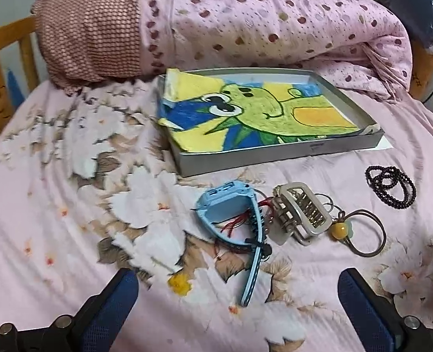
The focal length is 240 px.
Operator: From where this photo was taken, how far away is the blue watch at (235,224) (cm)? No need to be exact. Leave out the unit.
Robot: 24
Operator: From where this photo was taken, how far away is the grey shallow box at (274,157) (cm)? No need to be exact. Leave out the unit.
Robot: 30
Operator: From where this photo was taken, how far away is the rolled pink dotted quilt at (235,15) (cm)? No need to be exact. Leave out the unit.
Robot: 38
